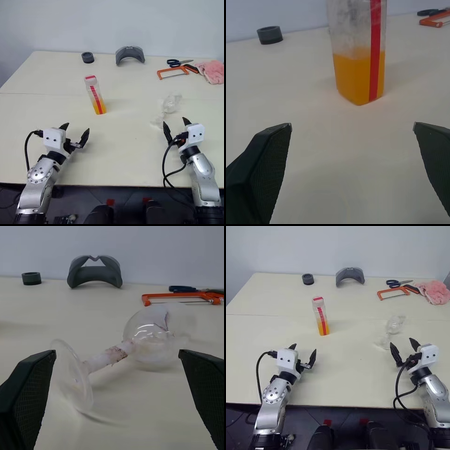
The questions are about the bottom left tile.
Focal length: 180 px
1. Does the surface at x=200, y=394 appear deeper in the image than the surface at x=134, y=350?
no
2. What's the range from the camera to the surface at x=31, y=395? Measure in mm. Leave out the unit.
66
3. Compare the surface at x=130, y=434 with the surface at x=70, y=404: which one is closer to the camera?
surface at x=130, y=434
4. Find the distance between the surface at x=203, y=387 and the surface at x=30, y=425. Measure in mm. Leave out the unit.
73
5. Range to the surface at x=30, y=425? Measure in mm. Leave out the unit.
65
6. How long would a straight line from the surface at x=134, y=350 to the surface at x=31, y=395 be? Measure in mm. Leave out the unit.
160
7. In this picture, how far from the camera is the surface at x=203, y=387? Measure in mm. Leave out the unit.
83
8. For the log: distance between the surface at x=70, y=404 and the surface at x=200, y=394? Measure in mm. Leave out the unit.
130
